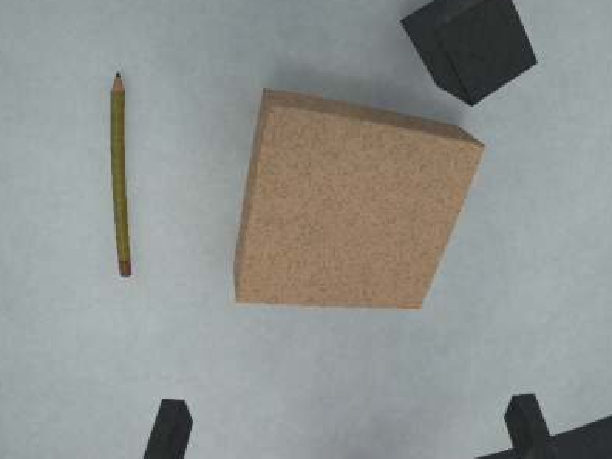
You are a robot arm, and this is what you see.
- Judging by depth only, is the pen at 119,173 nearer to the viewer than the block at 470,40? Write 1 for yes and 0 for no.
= 0
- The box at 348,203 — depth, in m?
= 0.220
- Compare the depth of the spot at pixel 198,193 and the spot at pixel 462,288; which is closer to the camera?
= spot at pixel 198,193
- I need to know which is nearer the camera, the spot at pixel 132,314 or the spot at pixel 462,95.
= spot at pixel 462,95
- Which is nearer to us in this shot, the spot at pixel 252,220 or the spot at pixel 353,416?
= spot at pixel 252,220
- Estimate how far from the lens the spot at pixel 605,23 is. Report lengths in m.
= 0.220
